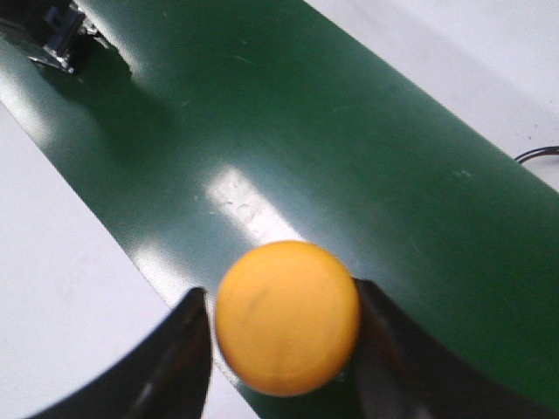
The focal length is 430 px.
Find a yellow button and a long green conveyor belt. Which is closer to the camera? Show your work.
Yellow button: pixel (288, 303), depth ≈ 10.1 cm
Long green conveyor belt: pixel (236, 126), depth ≈ 20.5 cm
Depths: 10.1 < 20.5
Closer: yellow button
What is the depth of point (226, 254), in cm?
18.9
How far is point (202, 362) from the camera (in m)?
0.098
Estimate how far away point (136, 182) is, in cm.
20.6
